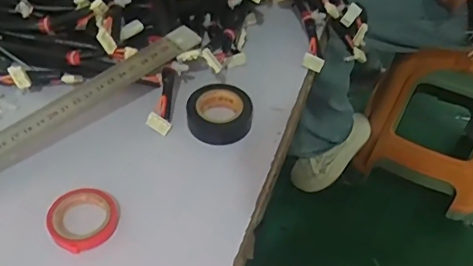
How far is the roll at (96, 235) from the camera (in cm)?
31.5
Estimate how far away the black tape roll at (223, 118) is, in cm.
38.0
